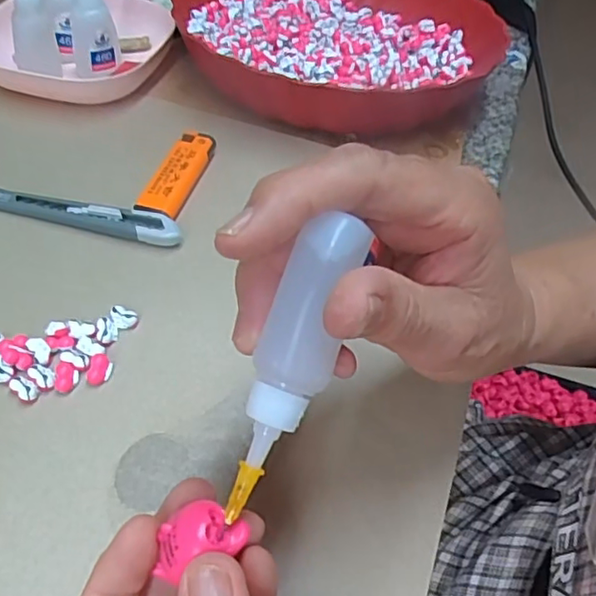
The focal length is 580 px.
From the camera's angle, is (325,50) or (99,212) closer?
(99,212)

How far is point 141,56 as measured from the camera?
0.473 m

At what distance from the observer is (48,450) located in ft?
0.803

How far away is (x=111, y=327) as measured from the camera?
0.285 metres

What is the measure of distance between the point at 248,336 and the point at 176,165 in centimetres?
22.1

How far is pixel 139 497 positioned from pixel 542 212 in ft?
6.101

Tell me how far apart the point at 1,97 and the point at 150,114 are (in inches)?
4.11

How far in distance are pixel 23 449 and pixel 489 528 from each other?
24.7 cm

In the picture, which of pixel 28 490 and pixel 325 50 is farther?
pixel 325 50

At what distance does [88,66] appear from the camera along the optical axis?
1.410 ft

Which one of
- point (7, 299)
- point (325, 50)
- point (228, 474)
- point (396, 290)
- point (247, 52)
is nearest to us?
point (396, 290)

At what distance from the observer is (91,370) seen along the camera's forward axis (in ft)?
0.878

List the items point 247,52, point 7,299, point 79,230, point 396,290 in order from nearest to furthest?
point 396,290 → point 7,299 → point 79,230 → point 247,52

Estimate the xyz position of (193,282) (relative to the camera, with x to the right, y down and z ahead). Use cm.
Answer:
(-5.7, -0.8, 31.6)

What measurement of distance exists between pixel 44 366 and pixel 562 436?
30.4 centimetres

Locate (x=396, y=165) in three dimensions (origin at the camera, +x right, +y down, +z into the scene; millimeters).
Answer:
(26, -36, 162)

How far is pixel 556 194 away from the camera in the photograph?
6.079ft

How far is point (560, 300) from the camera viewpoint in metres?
0.245

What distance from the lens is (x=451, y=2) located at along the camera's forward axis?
0.516m

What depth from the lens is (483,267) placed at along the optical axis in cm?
18.5

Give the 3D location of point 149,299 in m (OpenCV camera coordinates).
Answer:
(-0.079, 0.001, 0.307)

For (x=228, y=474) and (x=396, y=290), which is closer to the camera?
(x=396, y=290)

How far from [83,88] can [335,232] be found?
311mm
